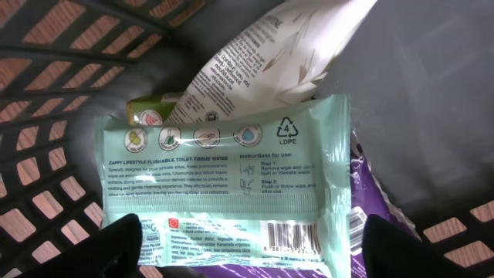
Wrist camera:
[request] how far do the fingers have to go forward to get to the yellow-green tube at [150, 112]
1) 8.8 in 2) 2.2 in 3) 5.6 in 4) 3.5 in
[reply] 4)
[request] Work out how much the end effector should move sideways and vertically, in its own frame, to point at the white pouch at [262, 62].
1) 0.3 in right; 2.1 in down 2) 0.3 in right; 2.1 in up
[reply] 2)
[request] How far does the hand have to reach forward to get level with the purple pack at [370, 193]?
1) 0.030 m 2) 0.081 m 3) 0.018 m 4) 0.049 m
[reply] 1)
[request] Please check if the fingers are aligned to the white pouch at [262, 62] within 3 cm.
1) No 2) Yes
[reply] 1)
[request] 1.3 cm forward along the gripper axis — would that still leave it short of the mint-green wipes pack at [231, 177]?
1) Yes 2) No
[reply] 1)
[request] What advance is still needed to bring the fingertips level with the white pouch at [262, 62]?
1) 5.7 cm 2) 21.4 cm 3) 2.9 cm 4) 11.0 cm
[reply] 1)
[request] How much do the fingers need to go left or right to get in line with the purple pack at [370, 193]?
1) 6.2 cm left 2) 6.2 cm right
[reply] 2)
